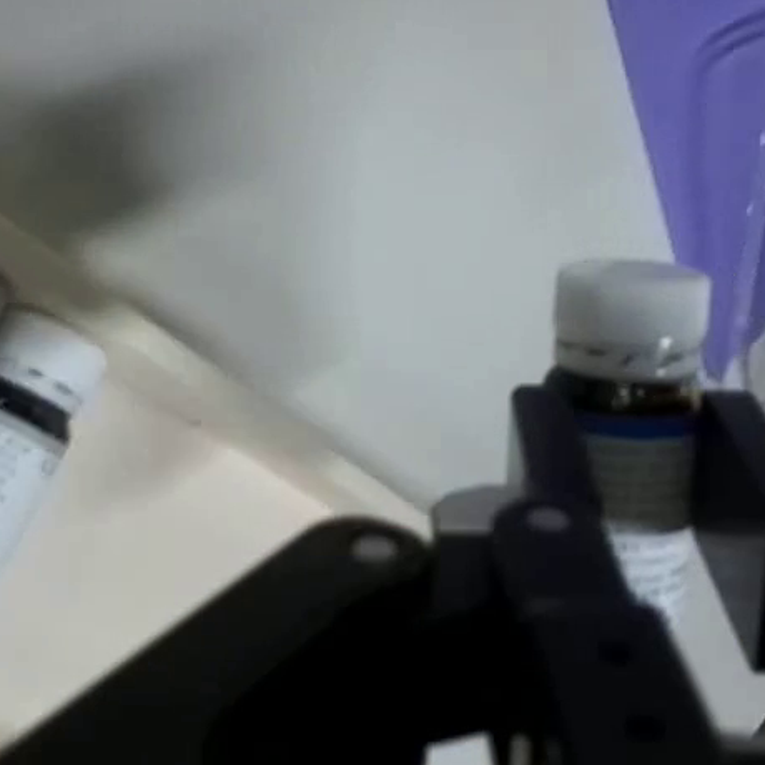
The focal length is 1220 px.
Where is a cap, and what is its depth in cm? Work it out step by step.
Pixel: (632, 301)
Edges: (554, 316), (706, 324)
Span in pixels = sqrt((706 - 554)**2 + (324 - 316)**2) = 152 px
Real span ~ 2.1 cm
Depth = focal length * real span / span in pixels = 1220 * 2.1 / 152 = 16.9 cm
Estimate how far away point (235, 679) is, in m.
0.10
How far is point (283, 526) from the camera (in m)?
0.30
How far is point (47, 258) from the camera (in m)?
0.23
